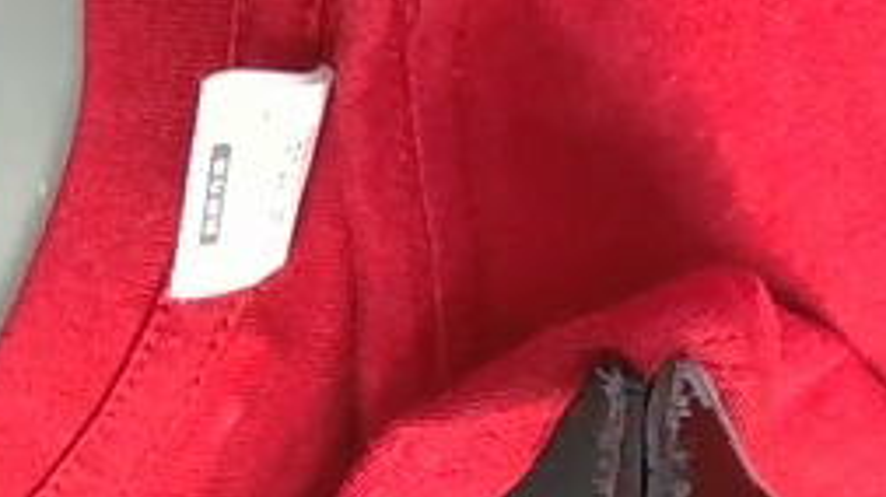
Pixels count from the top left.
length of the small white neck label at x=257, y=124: 0.026 m
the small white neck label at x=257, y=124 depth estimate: 0.152 m
